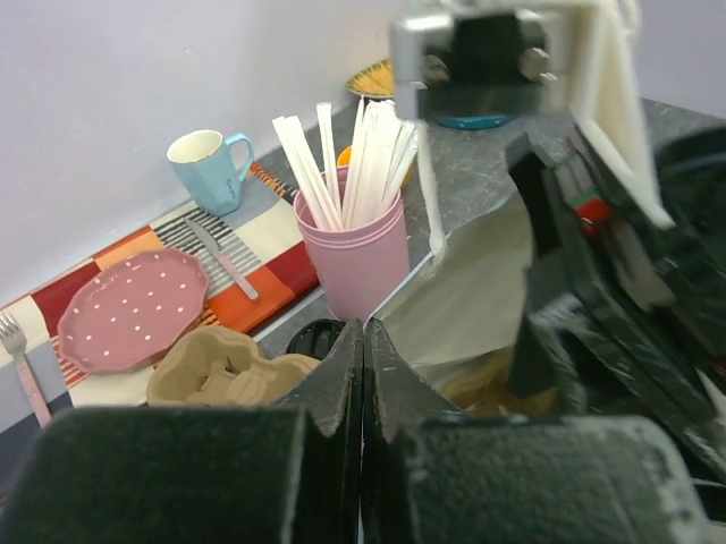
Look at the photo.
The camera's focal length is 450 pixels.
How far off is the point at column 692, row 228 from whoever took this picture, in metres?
The point at column 692, row 228 sits about 0.103 m away.
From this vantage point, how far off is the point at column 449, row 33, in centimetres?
The point at column 449, row 33 sits about 9.0 cm away.
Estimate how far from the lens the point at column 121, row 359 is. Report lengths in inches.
Around 20.7 in.
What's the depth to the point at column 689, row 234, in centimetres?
The depth is 10.1 cm.
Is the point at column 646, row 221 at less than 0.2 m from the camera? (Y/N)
Y
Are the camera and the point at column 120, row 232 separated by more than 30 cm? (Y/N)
Y
